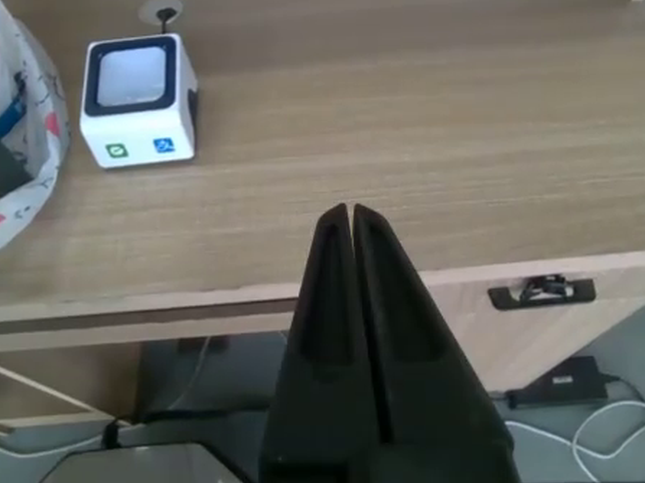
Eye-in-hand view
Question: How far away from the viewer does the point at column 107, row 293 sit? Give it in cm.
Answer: The point at column 107, row 293 sits about 38.3 centimeters away.

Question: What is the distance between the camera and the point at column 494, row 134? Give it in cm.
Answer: About 45.8 centimeters from the camera.

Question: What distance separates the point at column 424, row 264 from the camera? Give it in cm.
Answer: Close to 39.7 centimeters.

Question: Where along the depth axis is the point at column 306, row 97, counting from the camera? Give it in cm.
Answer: About 48.1 centimeters from the camera.

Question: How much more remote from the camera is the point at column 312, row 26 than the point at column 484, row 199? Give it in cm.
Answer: My estimate is 10.7 centimeters.

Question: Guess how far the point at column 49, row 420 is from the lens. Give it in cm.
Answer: The point at column 49, row 420 sits about 100.0 centimeters away.

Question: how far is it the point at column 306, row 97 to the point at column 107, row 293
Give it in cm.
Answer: Estimated: 26.7 centimeters.

